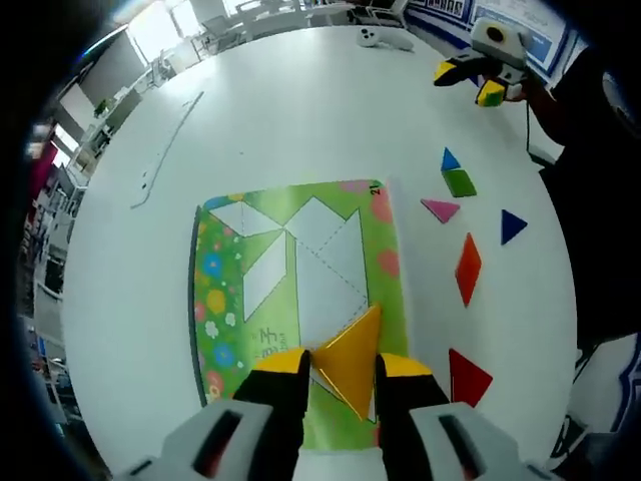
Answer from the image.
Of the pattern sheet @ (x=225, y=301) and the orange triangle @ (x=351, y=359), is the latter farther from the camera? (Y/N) N
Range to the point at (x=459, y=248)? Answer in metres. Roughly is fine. 0.16
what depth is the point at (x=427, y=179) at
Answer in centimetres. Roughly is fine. 18
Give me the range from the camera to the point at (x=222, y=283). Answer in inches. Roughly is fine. 6
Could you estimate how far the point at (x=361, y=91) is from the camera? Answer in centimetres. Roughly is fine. 23
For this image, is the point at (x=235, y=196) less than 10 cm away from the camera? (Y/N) N
